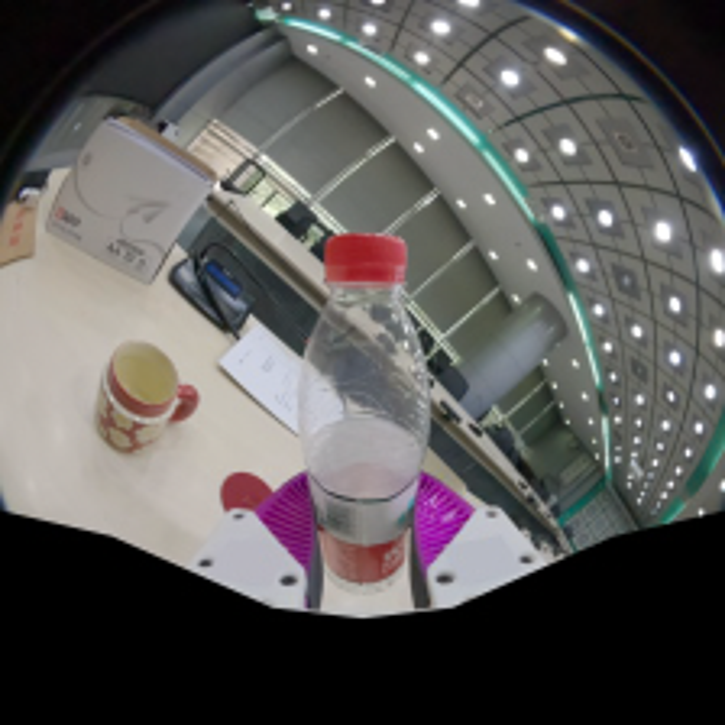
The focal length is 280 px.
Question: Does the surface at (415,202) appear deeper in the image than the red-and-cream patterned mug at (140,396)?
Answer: Yep.

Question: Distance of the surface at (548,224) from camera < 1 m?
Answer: Nope.

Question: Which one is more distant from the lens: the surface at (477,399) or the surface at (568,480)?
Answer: The surface at (568,480).

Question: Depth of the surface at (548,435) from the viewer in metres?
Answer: 7.82 m.

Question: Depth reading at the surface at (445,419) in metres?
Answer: 2.12 m.

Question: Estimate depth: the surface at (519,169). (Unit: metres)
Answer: 2.13 m.

